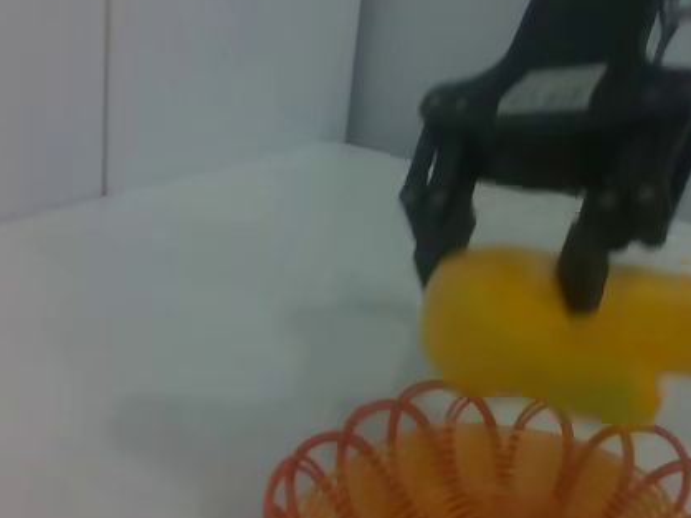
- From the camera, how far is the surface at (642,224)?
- 33.2 centimeters
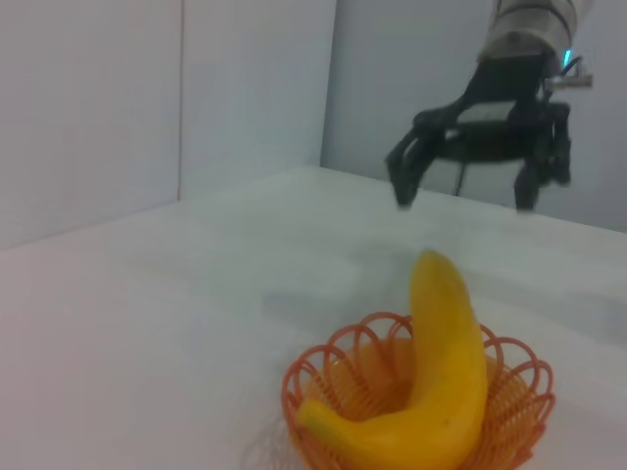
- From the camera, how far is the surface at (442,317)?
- 39.1 centimeters
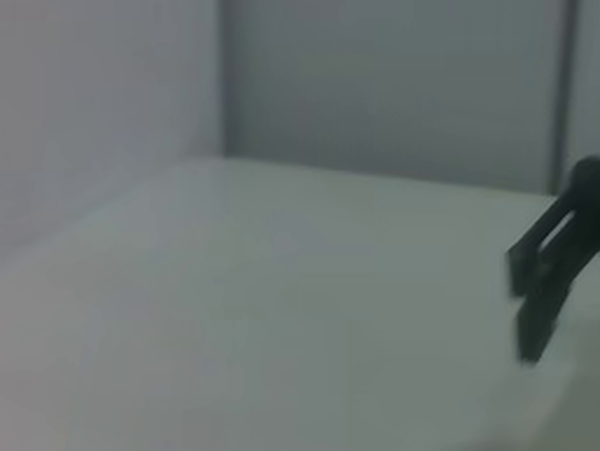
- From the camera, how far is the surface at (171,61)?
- 101.3 centimeters
